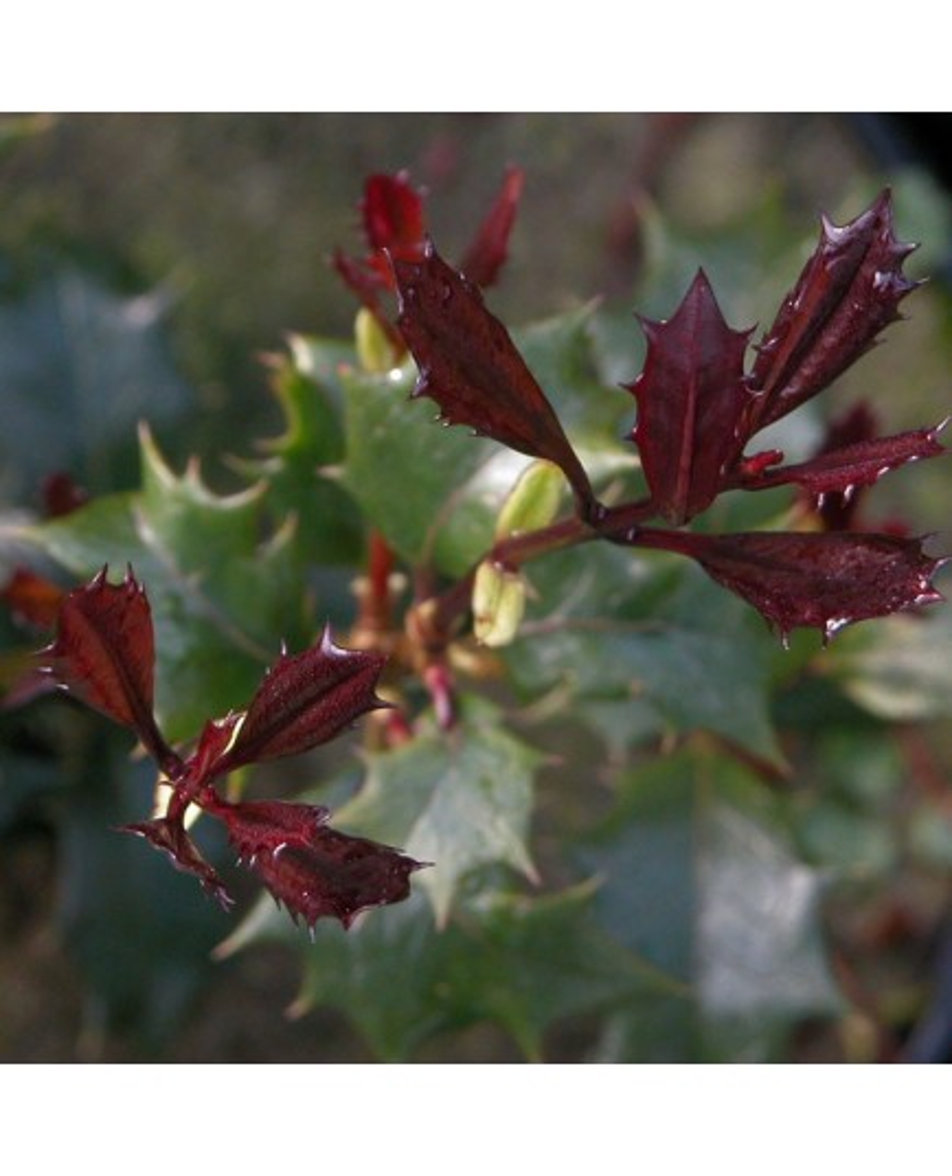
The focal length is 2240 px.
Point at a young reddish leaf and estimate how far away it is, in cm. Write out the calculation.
Pixel: (812, 573)
Edge pixels: (637, 540), (939, 593)
Size in the image = √((939 − 637)² + (593 − 540)²) = 307 px
Real size ≈ 2.7 cm
Distance from the camera = focal length × real size ÷ size in the image = 2240 × 2.7 ÷ 307 = 19.7 cm
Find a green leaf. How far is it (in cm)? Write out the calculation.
Pixel: (466, 968)
Edge pixels: (224, 951), (681, 986)
Size in the image = √((681 − 224)² + (986 − 951)²) = 458 px
Real size ≈ 5.9 cm
Distance from the camera = focal length × real size ÷ size in the image = 2240 × 5.9 ÷ 458 = 28.9 cm
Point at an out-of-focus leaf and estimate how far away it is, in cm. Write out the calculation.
Pixel: (191, 584)
Edge pixels: (128, 494), (257, 683)
Size in the image = √((257 − 128)² + (683 − 494)²) = 229 px
Real size ≈ 2.8 cm
Distance from the camera = focal length × real size ÷ size in the image = 2240 × 2.8 ÷ 229 = 27.4 cm
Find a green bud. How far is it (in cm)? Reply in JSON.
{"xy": [496, 604], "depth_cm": 22.8}
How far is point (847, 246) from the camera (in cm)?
19.6
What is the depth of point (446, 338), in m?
0.20
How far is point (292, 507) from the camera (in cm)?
29.0
